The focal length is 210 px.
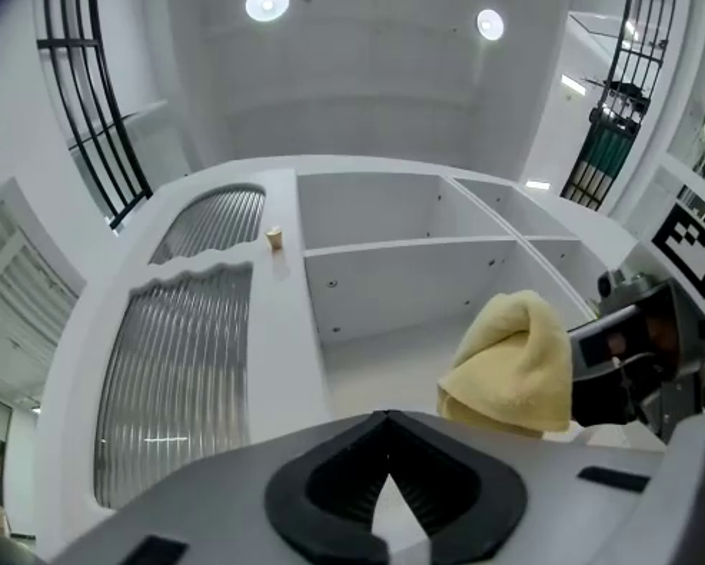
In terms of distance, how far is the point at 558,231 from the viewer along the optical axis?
446mm

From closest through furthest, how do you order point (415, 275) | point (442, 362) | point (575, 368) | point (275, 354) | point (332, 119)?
point (575, 368) → point (275, 354) → point (415, 275) → point (442, 362) → point (332, 119)

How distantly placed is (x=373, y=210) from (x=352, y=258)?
1.113 ft

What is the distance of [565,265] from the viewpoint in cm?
43.5

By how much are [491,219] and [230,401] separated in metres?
0.524

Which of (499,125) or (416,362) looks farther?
(499,125)

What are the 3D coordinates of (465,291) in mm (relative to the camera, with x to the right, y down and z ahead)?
(245, 16, 429)

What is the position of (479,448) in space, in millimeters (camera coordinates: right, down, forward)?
(44, 59, 55)

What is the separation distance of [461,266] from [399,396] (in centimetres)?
27.7

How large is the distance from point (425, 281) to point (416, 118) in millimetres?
3253

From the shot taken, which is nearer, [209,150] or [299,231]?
[299,231]

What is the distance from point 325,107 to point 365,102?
0.513 metres

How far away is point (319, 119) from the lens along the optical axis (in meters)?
2.514

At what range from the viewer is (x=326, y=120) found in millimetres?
2528

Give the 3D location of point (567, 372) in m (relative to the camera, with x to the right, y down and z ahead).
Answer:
(0.114, 0.047, 0.076)

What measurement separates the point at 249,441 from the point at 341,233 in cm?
55.0

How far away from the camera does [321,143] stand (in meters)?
2.740

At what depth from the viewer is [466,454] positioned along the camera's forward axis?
0.052m

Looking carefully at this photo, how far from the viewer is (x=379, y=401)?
371 millimetres

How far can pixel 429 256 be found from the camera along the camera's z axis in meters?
0.329

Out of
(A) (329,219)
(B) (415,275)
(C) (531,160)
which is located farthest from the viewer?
(C) (531,160)

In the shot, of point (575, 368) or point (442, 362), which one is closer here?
point (575, 368)

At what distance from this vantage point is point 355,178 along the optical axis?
52.2cm
